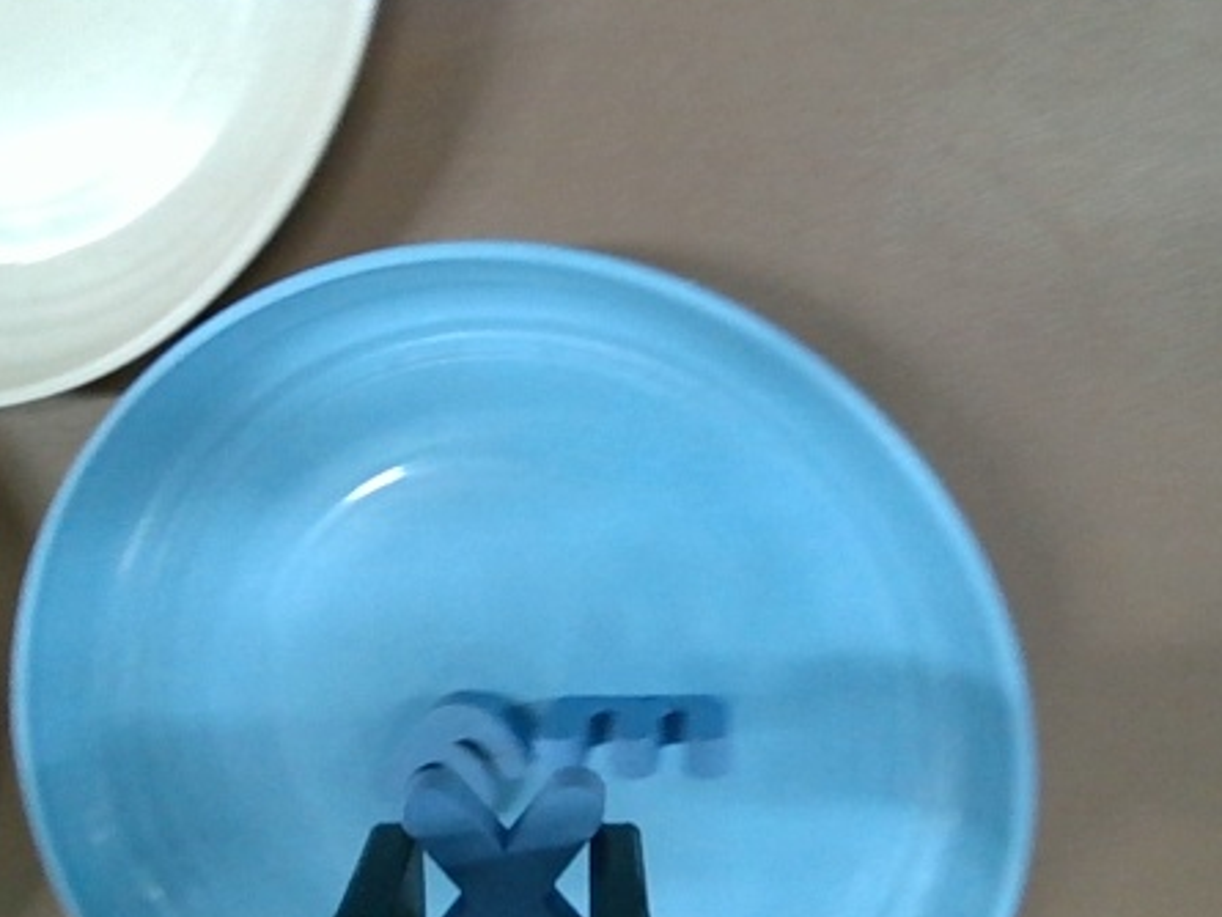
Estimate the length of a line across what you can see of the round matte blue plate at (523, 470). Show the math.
True size ≈ 19.3 cm
Edge pixels: (21, 619), (1012, 630)
Apparent size = √((1012 - 21)² + (630 - 619)²) = 991 px
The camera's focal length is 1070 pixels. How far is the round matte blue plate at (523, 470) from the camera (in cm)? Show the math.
Distance from the camera = focal length × true size / apparent size = 1070 × 19.3 / 991 = 20.8 cm
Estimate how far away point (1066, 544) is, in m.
0.203
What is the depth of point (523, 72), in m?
0.206
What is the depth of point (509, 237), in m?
0.212
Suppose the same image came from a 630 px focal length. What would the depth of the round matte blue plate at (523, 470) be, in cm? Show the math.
Distance from the camera = focal length × true size / apparent size = 630 × 19.3 / 991 = 12.3 cm
